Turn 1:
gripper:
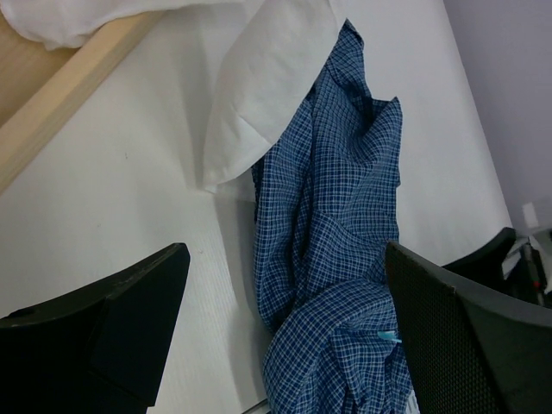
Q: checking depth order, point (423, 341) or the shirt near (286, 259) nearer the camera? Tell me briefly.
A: It's point (423, 341).
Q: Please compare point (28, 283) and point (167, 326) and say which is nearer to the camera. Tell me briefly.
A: Pretty sure it's point (167, 326).
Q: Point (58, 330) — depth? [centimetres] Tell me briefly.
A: Looks like 6.7 centimeters.
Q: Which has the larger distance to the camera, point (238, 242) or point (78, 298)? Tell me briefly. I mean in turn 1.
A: Point (238, 242).
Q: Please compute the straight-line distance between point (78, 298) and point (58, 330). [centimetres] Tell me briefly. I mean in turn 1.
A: Straight line: 2.1 centimeters.
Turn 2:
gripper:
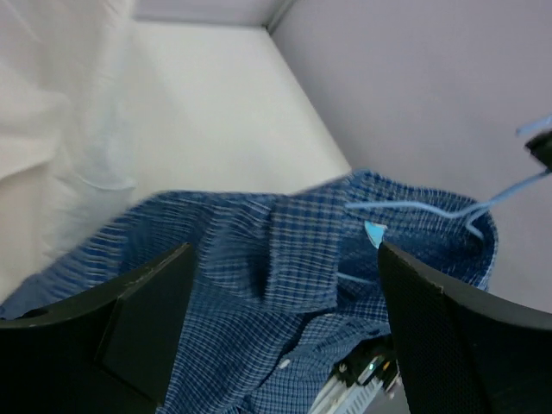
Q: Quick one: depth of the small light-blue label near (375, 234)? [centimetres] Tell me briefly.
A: It's 24.9 centimeters away.
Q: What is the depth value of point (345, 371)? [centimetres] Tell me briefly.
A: 57.4 centimeters, roughly.
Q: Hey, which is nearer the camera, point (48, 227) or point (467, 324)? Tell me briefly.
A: Point (467, 324) sits closer.
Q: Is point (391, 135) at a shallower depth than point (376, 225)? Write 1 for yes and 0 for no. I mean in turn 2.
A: 0
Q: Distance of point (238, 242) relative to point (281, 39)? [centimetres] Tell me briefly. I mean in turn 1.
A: I'd say 20.4 centimeters.
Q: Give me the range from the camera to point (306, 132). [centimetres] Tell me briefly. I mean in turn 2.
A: Depth: 80.5 centimeters.
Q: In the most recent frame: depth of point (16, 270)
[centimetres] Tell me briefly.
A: Its depth is about 39.2 centimeters.
